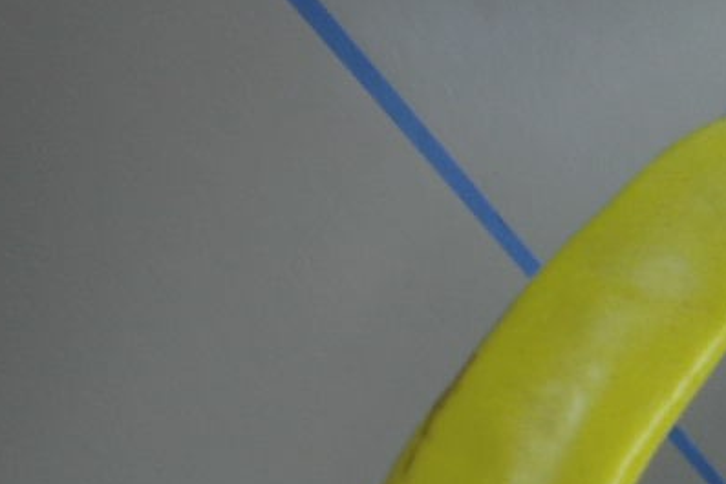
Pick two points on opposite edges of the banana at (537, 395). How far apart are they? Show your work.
Physical span ≈ 2.9 cm
Opposite edges: (470, 359), (650, 457)
Apparent span = √((650 − 470)² + (457 − 359)²) = 205 px
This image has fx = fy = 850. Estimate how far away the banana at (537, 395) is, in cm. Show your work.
Depth = focal length × physical span ÷ apparent span = 850 × 2.9 ÷ 205 = 12.0 cm
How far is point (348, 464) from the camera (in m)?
0.400
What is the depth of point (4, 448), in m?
0.319
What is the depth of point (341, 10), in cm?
35.1
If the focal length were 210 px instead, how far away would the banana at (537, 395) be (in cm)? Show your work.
Depth = focal length × physical span ÷ apparent span = 210 × 2.9 ÷ 205 = 3.0 cm
